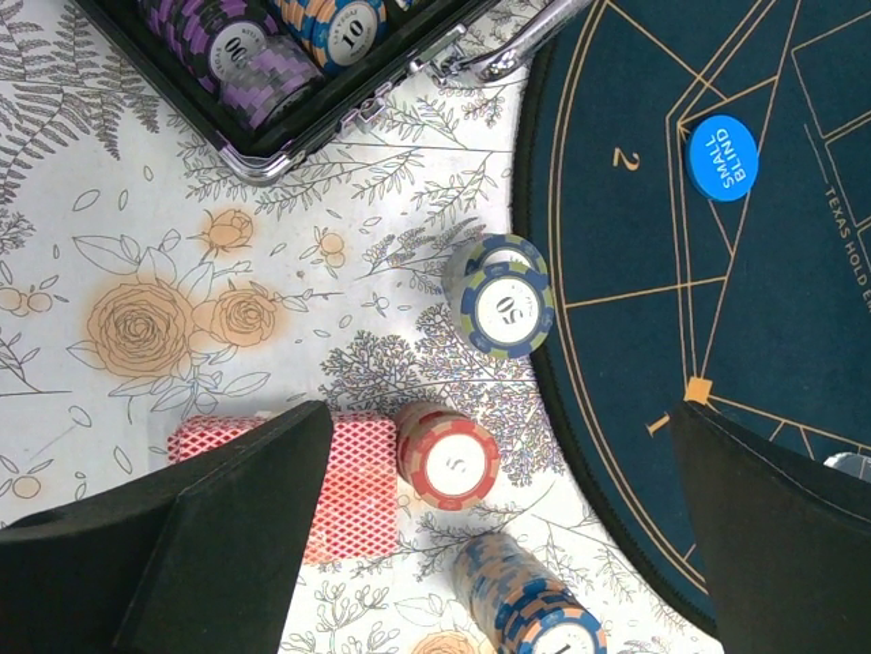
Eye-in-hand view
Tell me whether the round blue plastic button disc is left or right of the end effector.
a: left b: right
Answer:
b
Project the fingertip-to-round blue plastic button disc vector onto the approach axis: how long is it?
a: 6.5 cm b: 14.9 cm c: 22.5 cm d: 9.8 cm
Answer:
c
